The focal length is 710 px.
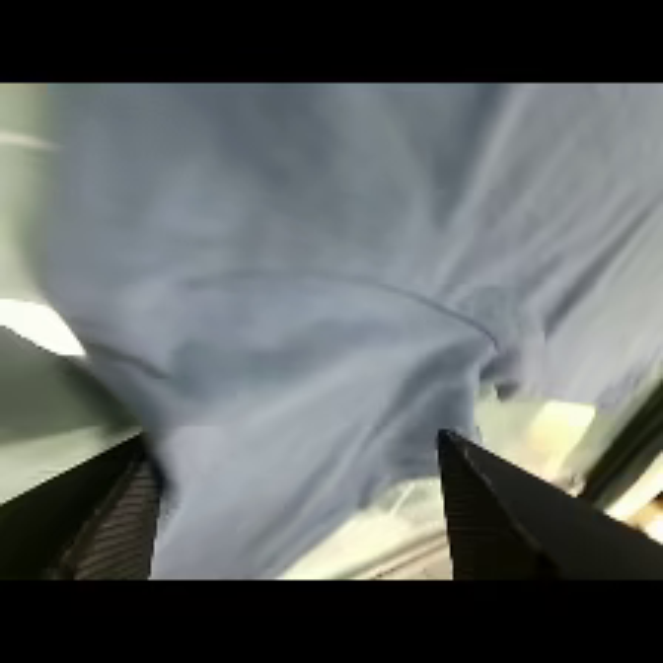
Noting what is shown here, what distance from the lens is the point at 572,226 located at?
271 millimetres

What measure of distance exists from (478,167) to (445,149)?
20mm

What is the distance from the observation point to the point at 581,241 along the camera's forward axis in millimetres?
286

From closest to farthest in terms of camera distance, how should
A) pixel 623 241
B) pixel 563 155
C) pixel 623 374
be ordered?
pixel 563 155 < pixel 623 241 < pixel 623 374

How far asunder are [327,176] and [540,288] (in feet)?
0.516

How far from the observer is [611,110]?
9.06 inches

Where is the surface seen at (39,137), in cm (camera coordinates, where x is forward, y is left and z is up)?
(11.4, 4.3, 3.3)

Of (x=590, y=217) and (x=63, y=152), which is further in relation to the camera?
(x=590, y=217)

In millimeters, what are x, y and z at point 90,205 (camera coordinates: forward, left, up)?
(128, 39, 25)

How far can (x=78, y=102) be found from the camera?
114 millimetres

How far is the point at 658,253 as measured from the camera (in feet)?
1.189

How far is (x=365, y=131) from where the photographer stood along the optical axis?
6.32 inches

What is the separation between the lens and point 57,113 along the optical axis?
4.44 inches

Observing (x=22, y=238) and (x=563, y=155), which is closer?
(x=22, y=238)

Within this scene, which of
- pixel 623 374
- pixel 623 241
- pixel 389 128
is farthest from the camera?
pixel 623 374

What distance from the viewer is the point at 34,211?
122mm

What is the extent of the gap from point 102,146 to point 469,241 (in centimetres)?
13.6

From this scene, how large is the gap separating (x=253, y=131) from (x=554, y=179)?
13.4cm

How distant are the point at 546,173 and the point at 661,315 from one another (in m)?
0.268

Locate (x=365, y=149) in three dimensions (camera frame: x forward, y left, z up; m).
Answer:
(0.165, -0.013, 0.045)

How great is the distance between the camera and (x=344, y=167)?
0.164 meters

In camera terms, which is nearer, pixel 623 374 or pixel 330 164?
pixel 330 164
